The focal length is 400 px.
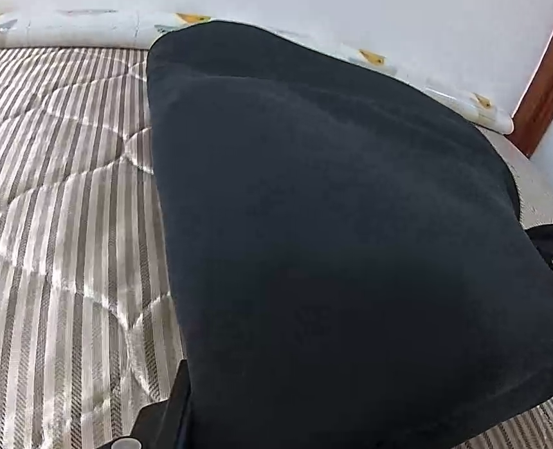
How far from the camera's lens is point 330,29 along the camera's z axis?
51.5cm

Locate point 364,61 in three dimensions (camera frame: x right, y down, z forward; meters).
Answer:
(0.130, -0.239, 0.540)

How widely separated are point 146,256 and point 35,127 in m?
0.17

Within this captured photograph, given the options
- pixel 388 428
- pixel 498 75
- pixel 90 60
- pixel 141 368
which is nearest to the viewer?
pixel 388 428

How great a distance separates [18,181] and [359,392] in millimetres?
241

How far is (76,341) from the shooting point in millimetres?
157

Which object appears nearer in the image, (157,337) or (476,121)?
(157,337)

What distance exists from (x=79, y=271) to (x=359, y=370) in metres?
0.15

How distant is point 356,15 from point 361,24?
1.5 centimetres

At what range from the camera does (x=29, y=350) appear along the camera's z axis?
5.77 inches

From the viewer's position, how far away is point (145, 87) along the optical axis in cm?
35.8

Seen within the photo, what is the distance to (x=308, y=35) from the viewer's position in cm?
51.1

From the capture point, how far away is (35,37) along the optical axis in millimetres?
367

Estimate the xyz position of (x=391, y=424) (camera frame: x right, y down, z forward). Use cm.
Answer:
(2.9, 4.7, 8.4)

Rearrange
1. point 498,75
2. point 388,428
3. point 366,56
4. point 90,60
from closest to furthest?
point 388,428 < point 90,60 < point 366,56 < point 498,75

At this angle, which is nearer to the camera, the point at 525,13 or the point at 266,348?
the point at 266,348

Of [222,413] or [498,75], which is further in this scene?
[498,75]

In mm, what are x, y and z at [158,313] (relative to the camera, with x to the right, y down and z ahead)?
(-57, 42, 182)

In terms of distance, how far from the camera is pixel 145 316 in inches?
7.03

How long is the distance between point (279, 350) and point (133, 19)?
45.9 centimetres

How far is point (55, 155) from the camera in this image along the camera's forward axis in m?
0.25

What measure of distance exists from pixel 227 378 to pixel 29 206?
0.609ft

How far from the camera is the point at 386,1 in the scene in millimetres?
504
